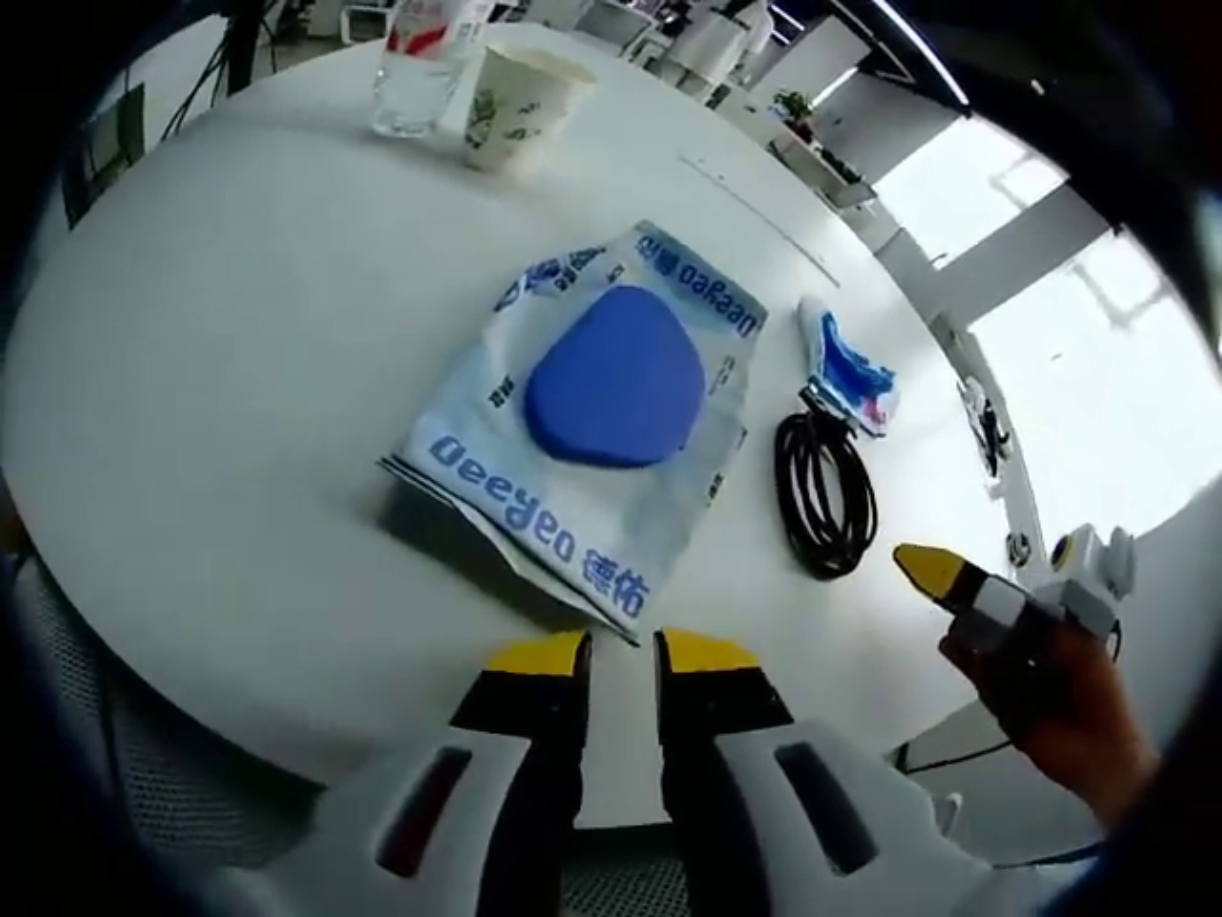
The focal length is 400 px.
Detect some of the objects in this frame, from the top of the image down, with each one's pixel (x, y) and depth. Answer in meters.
blue white plastic packet: [846, 381]; 0.330 m
blue white plastic packet: [604, 543]; 0.142 m
coiled black cable: [829, 545]; 0.216 m

